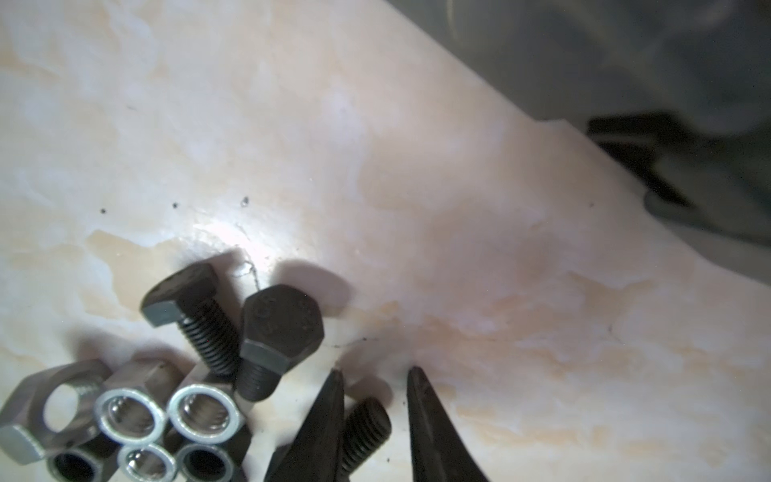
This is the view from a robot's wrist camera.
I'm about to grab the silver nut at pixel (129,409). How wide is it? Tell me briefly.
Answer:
In reality, the silver nut at pixel (129,409) is 1.9cm wide.
